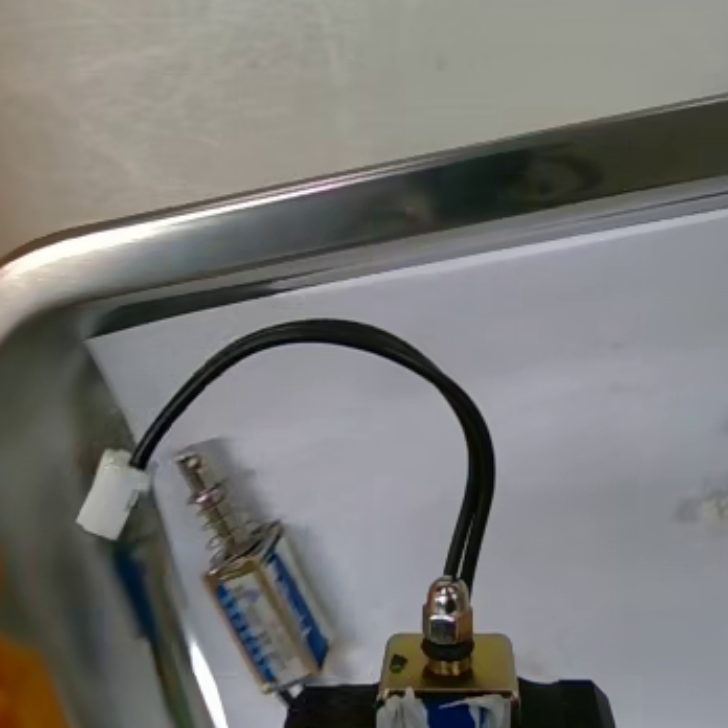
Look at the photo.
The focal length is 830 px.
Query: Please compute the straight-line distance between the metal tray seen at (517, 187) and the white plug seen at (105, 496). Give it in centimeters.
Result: 9.9 cm
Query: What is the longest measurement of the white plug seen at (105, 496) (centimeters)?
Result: 1.6 cm
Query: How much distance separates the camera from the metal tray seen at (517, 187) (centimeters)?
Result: 13.3 cm
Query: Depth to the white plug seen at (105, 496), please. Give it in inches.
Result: 6.3 in
